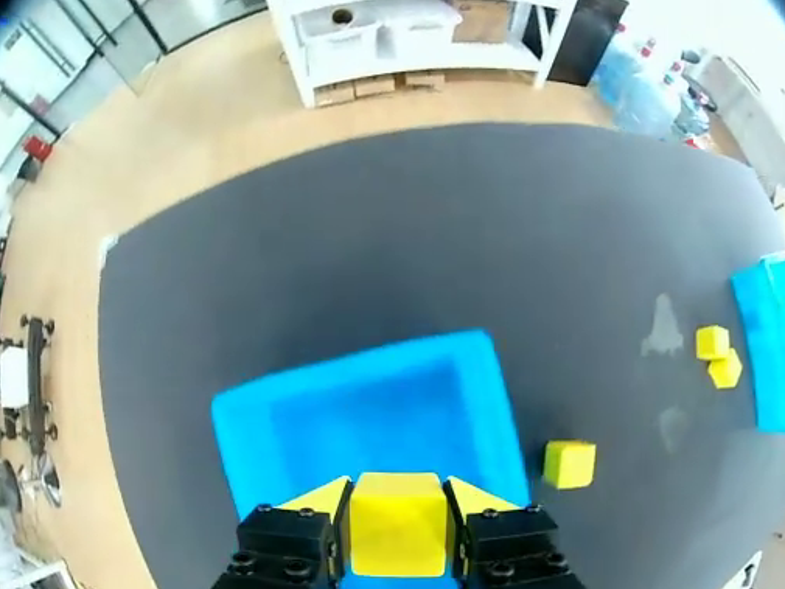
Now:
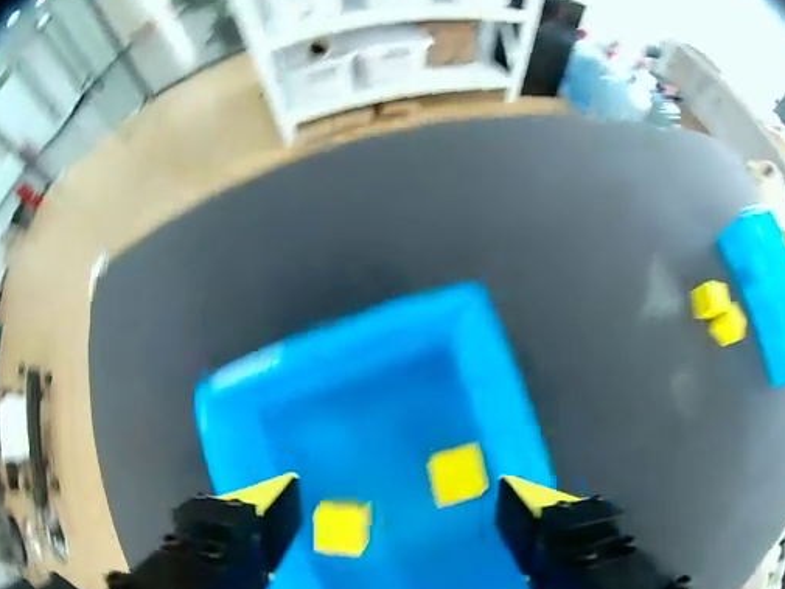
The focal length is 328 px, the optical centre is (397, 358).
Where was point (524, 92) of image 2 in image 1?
[552, 78]
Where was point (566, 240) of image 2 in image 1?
[579, 265]
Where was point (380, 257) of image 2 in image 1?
[393, 267]
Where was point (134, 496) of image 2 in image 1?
[142, 477]
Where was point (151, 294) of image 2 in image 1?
[161, 281]
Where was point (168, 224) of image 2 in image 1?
[179, 207]
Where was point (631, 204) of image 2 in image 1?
[650, 231]
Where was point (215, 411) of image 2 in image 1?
[232, 416]
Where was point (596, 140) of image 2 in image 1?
[624, 157]
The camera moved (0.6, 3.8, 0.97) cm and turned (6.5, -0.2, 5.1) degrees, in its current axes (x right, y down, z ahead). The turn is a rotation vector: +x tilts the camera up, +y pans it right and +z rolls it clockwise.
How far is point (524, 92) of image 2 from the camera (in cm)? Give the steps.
Same point in image 1: (552, 78)
Lens distortion: too large to triangulate
Depth ≈ 117.4 cm
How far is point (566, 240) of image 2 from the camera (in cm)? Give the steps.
Same point in image 1: (579, 265)
Lens distortion: too large to triangulate
Depth ≈ 25.2 cm
